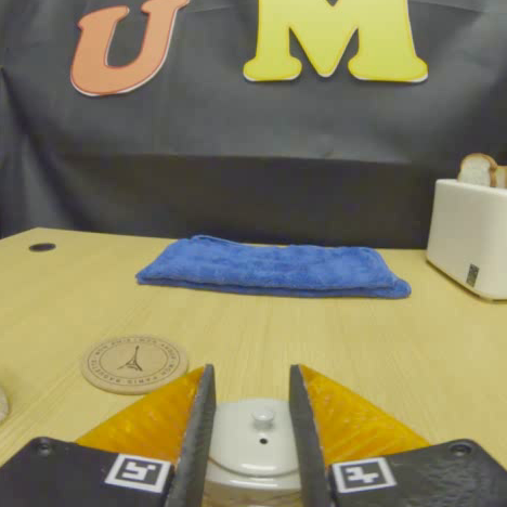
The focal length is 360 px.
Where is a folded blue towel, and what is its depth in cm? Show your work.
Position in the image: (272, 267)
Edge pixels: (155, 260), (399, 278)
Size in pixels = √((399 - 155)² + (278 - 260)²) = 245 px
Actual size ≈ 34.8 cm
Distance = focal length · actual size / size in pixels = 360 · 34.8 / 245 = 51.1 cm
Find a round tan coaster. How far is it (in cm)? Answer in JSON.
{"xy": [133, 363], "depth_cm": 27.2}
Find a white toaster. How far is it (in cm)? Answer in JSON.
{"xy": [494, 236], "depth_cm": 39.3}
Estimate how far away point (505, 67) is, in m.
0.490
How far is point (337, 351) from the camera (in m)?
0.310
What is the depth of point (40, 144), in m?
0.874
